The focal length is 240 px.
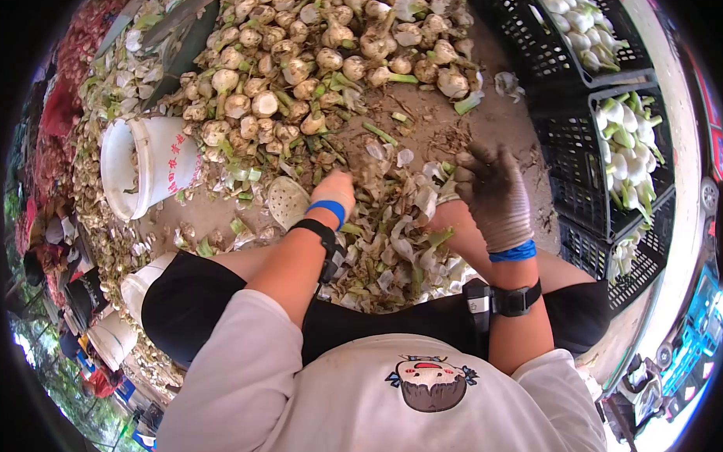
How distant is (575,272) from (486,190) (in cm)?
21.7

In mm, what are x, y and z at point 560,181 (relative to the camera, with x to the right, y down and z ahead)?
(494, -119, 443)

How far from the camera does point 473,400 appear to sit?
13.6cm

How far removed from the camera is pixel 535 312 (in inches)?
9.10

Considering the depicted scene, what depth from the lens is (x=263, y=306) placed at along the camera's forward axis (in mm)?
221

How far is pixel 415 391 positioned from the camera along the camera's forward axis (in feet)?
0.500

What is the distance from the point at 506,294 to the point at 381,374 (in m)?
0.182

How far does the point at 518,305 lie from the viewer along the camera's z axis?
23.1 cm

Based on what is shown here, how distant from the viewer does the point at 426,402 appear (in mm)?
147

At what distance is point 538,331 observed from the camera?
0.226 m

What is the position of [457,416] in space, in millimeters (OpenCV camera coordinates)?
(72, 144, 130)

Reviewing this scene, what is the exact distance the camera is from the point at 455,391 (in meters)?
0.146

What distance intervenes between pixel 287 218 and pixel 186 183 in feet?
1.073

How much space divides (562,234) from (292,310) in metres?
0.705

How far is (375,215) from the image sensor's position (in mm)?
520

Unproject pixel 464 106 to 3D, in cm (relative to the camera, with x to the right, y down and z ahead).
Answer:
(22.8, -27.0, 45.9)

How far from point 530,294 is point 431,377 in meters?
0.170
